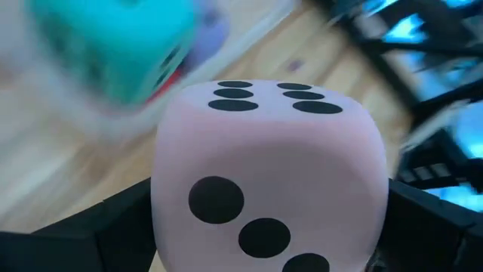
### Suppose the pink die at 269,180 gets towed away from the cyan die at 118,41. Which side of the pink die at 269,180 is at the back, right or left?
left

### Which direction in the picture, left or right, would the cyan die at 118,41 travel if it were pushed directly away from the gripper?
left

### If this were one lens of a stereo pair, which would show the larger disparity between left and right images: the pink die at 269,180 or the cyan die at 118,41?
the pink die

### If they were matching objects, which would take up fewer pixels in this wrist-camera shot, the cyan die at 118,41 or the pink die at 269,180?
the cyan die

